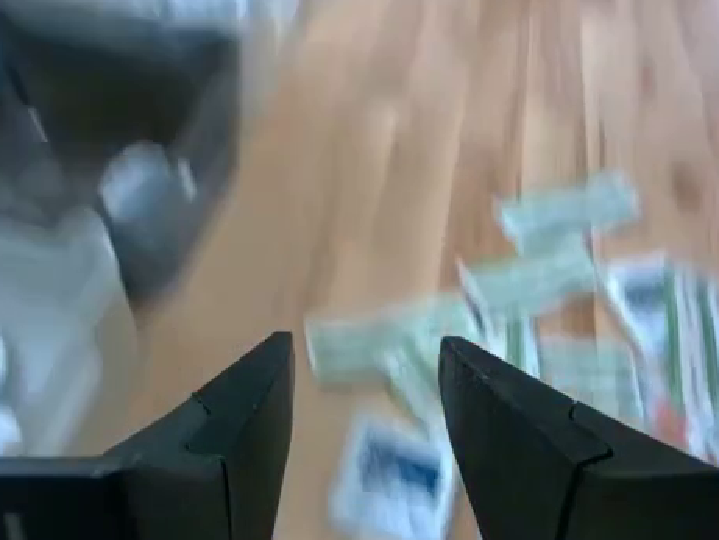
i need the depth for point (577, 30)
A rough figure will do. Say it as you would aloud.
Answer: Forty-five centimetres.
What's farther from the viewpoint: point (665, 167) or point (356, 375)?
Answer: Point (665, 167).
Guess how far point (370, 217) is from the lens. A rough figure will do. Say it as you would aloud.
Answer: Thirty-one centimetres.
